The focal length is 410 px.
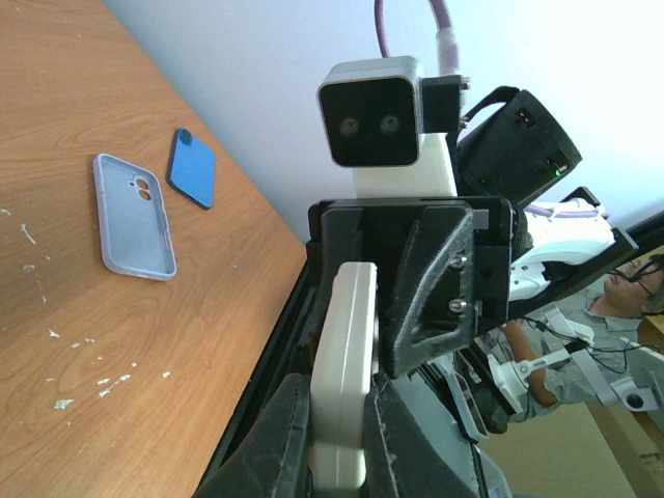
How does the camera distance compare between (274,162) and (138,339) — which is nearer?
(138,339)

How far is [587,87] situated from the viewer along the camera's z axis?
0.62 m

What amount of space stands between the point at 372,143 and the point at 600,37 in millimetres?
625

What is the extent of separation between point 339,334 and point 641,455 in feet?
13.14

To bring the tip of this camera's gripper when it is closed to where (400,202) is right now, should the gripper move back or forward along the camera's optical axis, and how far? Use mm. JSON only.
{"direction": "forward", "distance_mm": 95}

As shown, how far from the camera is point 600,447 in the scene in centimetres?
308.2

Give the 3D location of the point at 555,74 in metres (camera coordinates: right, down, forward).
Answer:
(0.352, -0.273, 0.623)

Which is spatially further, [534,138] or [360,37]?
[360,37]

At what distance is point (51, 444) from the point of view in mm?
267

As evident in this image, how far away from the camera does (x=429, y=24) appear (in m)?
0.63

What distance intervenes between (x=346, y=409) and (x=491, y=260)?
5.42 inches

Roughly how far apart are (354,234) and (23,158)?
359 millimetres

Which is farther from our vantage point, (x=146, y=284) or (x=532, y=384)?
(x=532, y=384)

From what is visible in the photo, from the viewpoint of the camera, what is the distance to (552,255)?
38.9 centimetres

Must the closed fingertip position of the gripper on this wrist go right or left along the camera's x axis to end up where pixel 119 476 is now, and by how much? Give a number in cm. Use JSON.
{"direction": "left", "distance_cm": 15.2}

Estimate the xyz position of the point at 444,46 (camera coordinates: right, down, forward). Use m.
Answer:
(0.054, -0.095, 0.188)

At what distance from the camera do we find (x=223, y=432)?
38.6 cm

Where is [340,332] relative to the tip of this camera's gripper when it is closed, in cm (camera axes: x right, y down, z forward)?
(0.2, -1.6, 0.0)

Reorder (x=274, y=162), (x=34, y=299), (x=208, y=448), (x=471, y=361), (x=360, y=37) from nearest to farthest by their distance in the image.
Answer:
(x=34, y=299), (x=208, y=448), (x=360, y=37), (x=274, y=162), (x=471, y=361)

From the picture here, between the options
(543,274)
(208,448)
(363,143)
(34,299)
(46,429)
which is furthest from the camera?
(543,274)

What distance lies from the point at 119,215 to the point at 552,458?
369.6cm

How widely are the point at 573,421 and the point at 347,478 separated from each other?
403.5 centimetres

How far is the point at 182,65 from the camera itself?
0.72m

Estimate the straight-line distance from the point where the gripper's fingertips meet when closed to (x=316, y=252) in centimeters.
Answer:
11.9

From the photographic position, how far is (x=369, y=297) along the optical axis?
0.11 m

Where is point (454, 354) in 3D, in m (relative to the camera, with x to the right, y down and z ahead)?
(0.392, 0.322, 1.255)

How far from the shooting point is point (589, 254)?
430 millimetres
